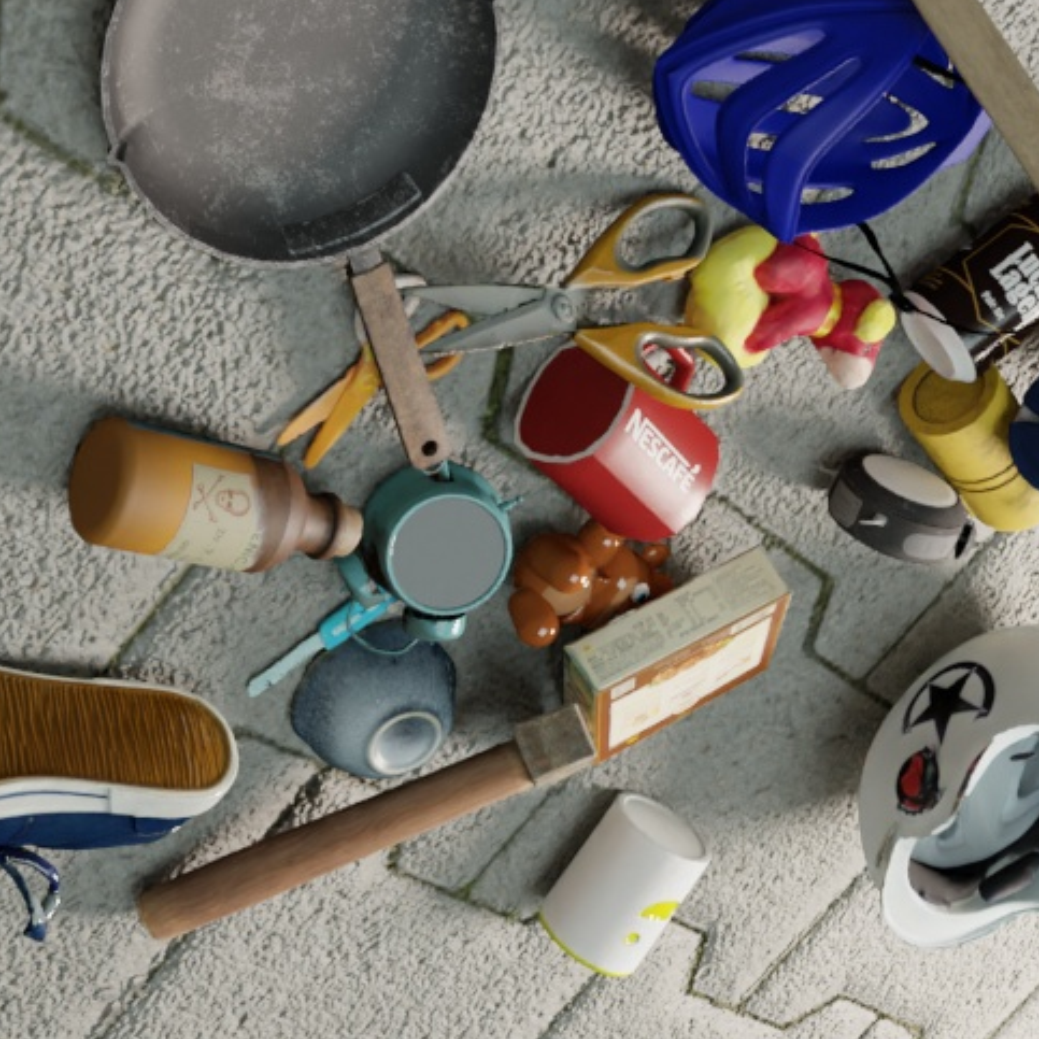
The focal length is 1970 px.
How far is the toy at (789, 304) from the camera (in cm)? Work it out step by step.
Endpoints: (709, 249), (870, 373)
True size ≈ 12.2 cm
Size in the image = √((870 − 709)² + (373 − 249)²) = 203 px
Depth = focal length × true size / size in the image = 1970 × 12.2 / 203 = 118.4 cm
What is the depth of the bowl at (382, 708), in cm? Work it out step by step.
Endpoints: (290, 701), (455, 701)
True size ≈ 10.2 cm
Size in the image = 455 − 290 = 165 px
Depth = focal length × true size / size in the image = 1970 × 10.2 / 165 = 121.8 cm
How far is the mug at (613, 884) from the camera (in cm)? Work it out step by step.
Endpoints: (674, 812), (573, 958)
True size ≈ 12.7 cm
Size in the image = √((674 − 573)² + (958 − 812)²) = 178 px
Depth = focal length × true size / size in the image = 1970 × 12.7 / 178 = 140.6 cm
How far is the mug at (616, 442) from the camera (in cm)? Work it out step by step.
Endpoints: (520, 398), (705, 501)
True size ≈ 12.5 cm
Size in the image = √((705 − 520)² + (501 − 398)²) = 212 px
Depth = focal length × true size / size in the image = 1970 × 12.5 / 212 = 116.2 cm
